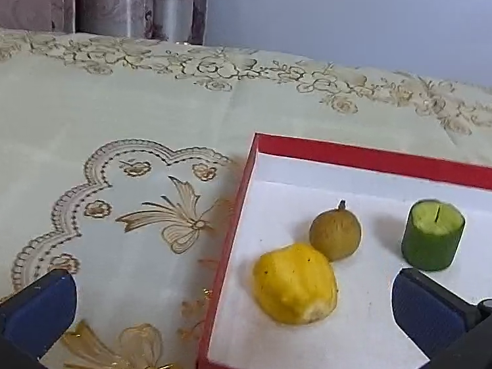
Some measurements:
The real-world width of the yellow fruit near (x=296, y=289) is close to 0.04 m.
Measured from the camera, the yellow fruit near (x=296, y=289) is 0.23 m away.
